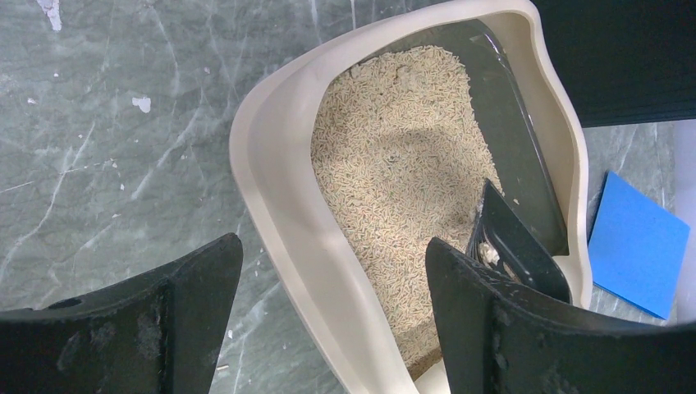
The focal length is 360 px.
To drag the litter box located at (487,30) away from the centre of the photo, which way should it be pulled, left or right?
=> right
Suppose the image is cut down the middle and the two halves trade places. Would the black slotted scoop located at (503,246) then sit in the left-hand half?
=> yes
